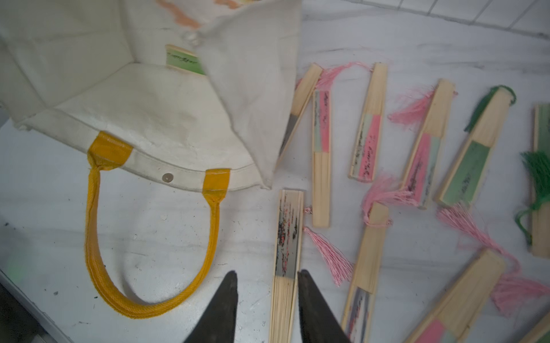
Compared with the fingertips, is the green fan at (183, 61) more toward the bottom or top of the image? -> top
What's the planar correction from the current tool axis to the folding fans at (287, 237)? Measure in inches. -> right by 0.9 and down by 4.0
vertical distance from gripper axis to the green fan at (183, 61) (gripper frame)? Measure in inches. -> up by 3.9
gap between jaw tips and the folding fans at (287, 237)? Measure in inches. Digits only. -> 6.6
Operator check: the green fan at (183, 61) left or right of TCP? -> left
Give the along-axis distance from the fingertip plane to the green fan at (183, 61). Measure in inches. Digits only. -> 11.8
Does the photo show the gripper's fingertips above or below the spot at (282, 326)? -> above
